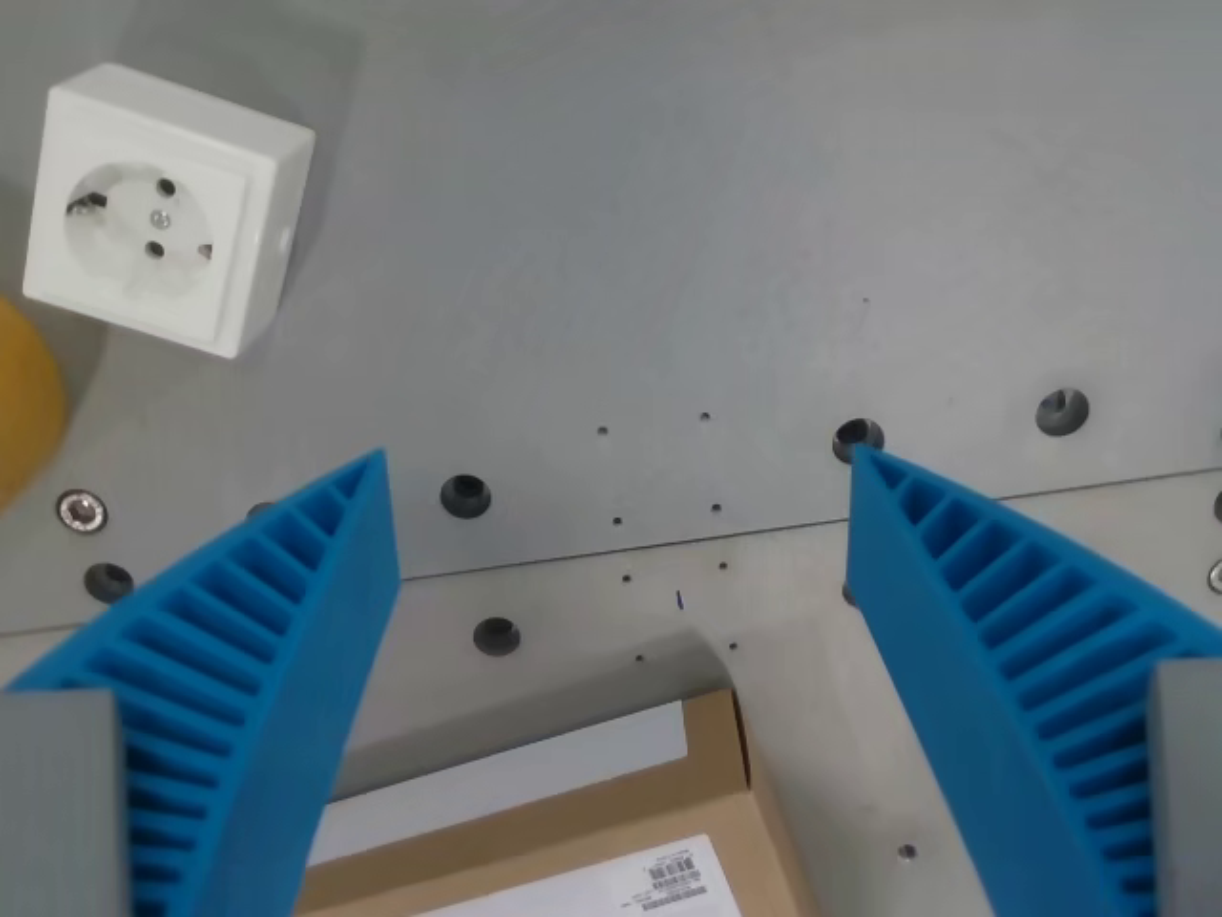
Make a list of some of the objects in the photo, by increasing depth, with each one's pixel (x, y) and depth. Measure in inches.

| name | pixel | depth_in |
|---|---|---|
| white power socket | [163, 209] | 13.2 |
| yellow round object | [33, 400] | 14.6 |
| cardboard box | [669, 810] | 15.6 |

